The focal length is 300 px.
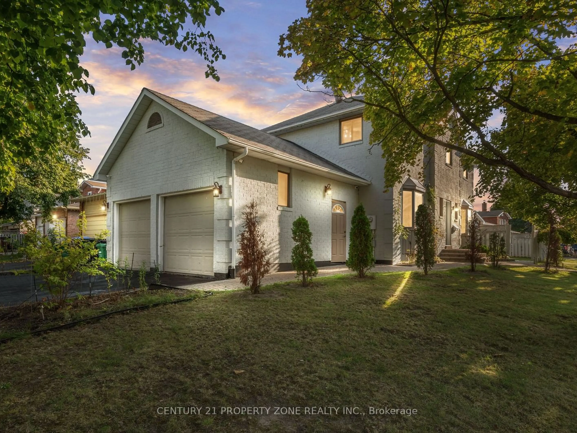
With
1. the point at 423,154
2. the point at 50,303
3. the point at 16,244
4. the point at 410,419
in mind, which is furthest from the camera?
the point at 423,154

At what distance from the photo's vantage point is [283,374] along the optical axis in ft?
9.92

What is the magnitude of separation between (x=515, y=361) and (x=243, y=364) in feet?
10.5

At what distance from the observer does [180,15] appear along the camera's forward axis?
4.17 meters

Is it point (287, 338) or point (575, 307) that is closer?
point (287, 338)

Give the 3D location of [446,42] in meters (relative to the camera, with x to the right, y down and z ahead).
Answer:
(2.87, -3.15, 5.52)

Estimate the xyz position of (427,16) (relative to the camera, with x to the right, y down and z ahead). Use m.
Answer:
(1.82, -2.62, 3.98)

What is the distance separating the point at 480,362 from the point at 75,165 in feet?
70.4

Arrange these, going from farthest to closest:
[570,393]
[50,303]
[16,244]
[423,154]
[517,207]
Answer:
[423,154], [517,207], [16,244], [50,303], [570,393]

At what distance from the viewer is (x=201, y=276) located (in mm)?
9135

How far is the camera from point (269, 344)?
3.77 m

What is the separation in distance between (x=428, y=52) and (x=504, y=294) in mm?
5696

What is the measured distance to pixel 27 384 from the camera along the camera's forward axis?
8.99ft

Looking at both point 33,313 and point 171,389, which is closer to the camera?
point 171,389

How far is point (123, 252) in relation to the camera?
38.2 feet

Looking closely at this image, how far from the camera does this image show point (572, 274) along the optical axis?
11418 millimetres

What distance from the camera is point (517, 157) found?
18.9 feet

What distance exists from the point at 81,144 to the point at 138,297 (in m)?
16.2

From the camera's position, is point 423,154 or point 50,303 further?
point 423,154

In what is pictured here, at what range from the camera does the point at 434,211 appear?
48.2 feet

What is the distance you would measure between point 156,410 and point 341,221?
10865 mm

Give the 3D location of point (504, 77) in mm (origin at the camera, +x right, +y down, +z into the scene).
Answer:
(4080, -2624, 5764)

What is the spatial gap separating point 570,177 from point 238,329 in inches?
272
